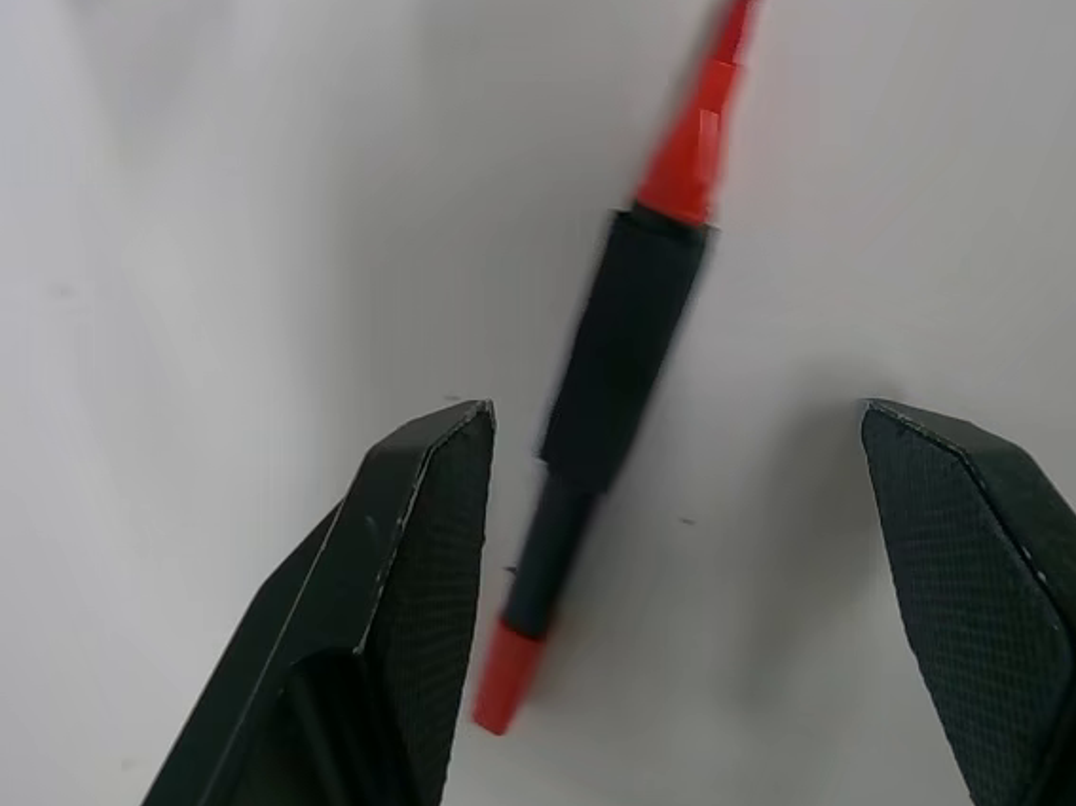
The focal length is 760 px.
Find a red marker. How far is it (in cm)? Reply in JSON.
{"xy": [659, 236], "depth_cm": 9.6}
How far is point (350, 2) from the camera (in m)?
0.11
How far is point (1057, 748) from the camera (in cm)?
6.1
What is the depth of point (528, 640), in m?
0.13
